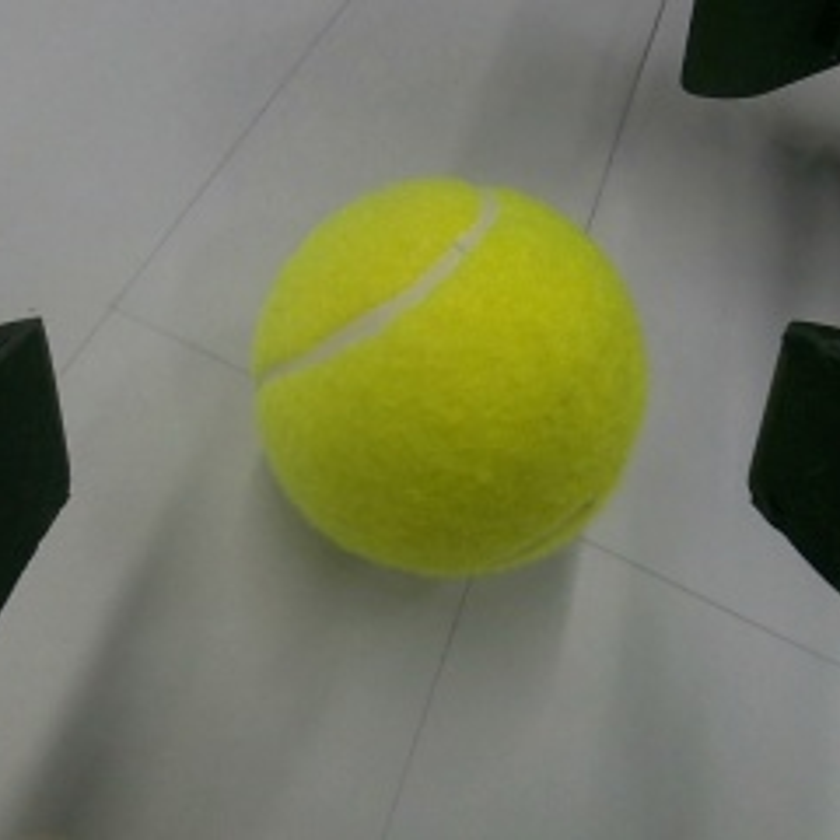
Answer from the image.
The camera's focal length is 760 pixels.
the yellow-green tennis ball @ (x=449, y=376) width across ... 0.061 m
